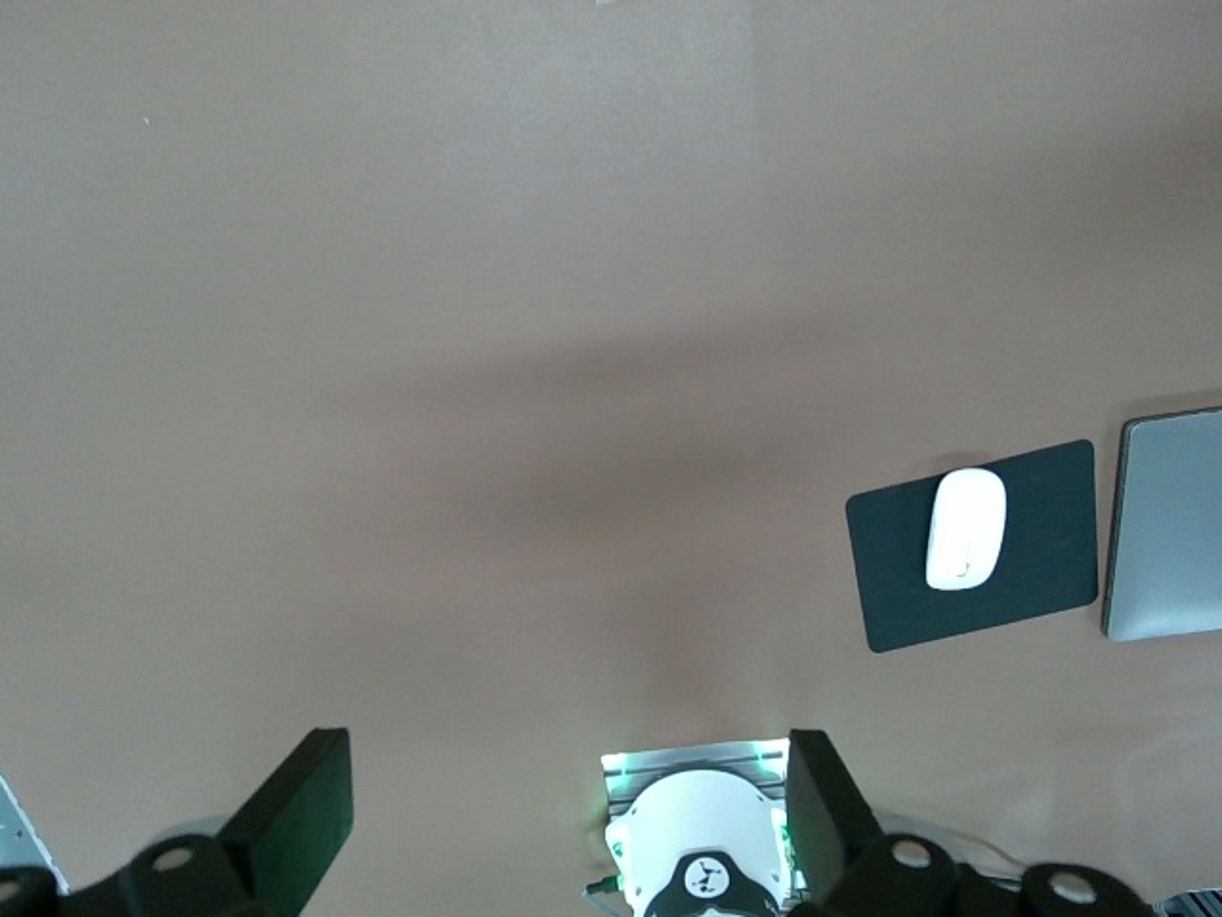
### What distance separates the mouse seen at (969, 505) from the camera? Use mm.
596mm

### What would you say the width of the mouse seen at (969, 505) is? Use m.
0.061m

